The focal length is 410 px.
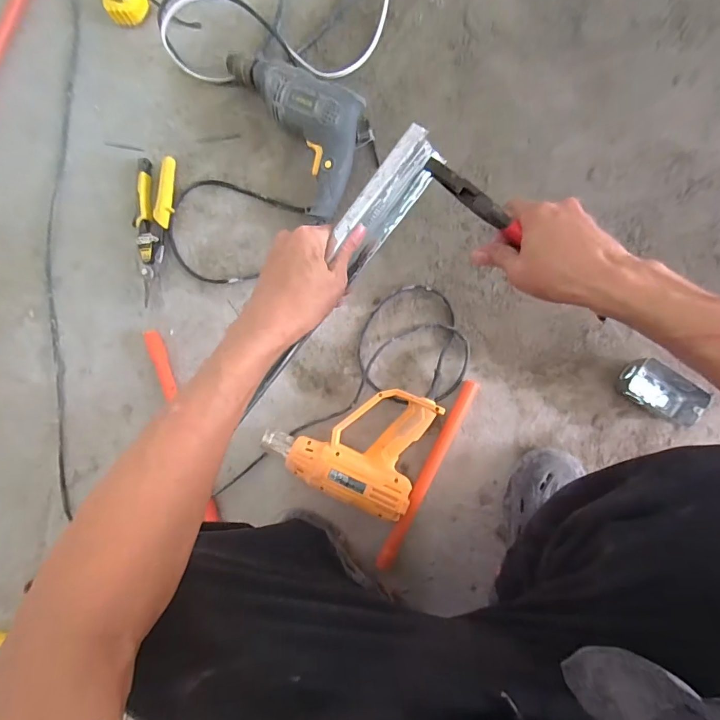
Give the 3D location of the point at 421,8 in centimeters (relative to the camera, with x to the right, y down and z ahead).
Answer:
(10.0, -57.4, 69.7)

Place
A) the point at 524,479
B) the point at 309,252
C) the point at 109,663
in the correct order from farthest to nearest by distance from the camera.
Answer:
the point at 524,479, the point at 309,252, the point at 109,663

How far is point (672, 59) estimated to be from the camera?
0.652 m

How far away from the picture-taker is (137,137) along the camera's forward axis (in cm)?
74.3

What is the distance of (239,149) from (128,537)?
0.673 meters

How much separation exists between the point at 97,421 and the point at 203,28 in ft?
2.364

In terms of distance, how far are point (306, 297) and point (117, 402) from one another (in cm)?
55.6

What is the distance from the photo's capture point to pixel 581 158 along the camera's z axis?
64.1cm

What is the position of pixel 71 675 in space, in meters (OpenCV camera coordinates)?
(-0.144, 0.158, 0.193)

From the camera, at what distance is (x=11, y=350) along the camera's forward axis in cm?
73.7

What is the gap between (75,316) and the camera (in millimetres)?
720

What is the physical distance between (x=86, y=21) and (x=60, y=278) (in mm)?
473

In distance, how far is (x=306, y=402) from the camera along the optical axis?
0.657m

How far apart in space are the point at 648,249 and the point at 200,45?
822mm

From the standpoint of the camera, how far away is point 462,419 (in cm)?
62.7

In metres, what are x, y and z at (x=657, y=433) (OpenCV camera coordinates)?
(0.441, 0.112, 0.605)

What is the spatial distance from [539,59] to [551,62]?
19 mm

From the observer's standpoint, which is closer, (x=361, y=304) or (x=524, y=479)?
(x=524, y=479)

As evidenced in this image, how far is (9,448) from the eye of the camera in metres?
0.744

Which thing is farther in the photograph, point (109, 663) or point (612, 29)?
point (612, 29)

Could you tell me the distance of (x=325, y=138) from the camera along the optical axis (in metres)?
0.638

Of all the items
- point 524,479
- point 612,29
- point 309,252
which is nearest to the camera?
point 309,252

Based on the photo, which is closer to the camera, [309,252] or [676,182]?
[309,252]
